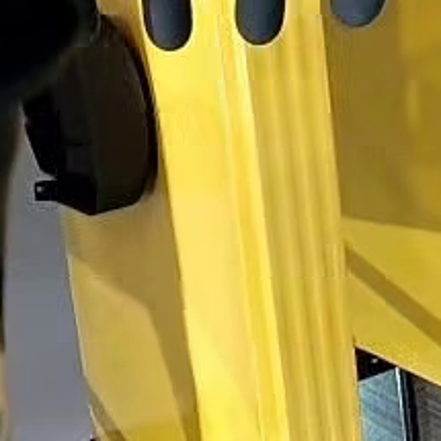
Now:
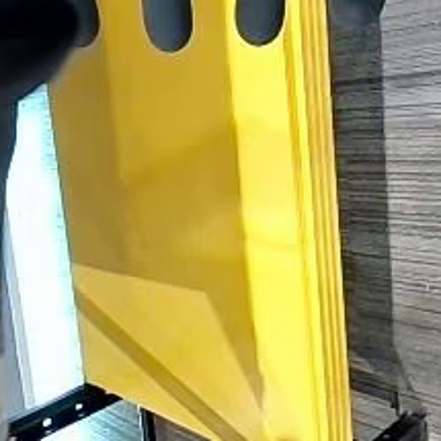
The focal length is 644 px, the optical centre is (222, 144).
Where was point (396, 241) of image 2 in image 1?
out of view
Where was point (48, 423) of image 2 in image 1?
hidden
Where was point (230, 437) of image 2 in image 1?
out of view
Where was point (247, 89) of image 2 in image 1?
out of view
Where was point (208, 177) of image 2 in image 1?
out of view
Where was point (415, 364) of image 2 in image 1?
out of view
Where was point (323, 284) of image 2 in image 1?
out of view
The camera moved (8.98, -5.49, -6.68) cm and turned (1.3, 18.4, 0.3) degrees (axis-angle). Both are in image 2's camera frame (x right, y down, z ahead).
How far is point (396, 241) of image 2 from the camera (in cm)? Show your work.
Same point in image 1: out of view, so can't triangulate
Estimated depth ≈ 73.1 cm
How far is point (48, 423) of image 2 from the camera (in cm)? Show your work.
Same point in image 1: hidden, so can't triangulate
Estimated depth ≈ 85.3 cm
